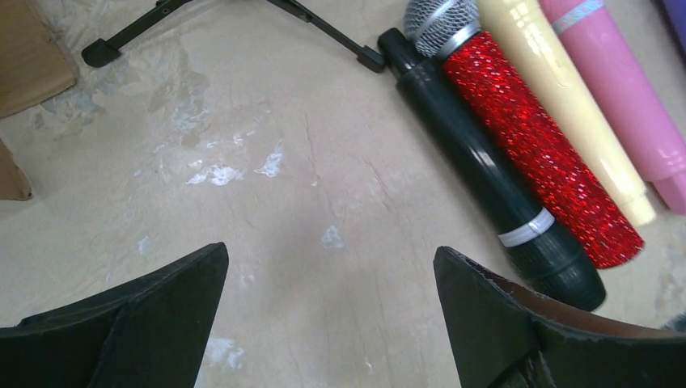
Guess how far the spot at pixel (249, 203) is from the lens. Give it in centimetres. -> 25.2 centimetres
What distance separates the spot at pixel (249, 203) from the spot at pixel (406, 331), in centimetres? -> 14.6 centimetres
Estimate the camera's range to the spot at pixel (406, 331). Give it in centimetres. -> 25.1 centimetres
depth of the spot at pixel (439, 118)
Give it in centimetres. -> 24.0 centimetres
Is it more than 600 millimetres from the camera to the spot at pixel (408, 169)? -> no
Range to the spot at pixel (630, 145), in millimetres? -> 258 millimetres
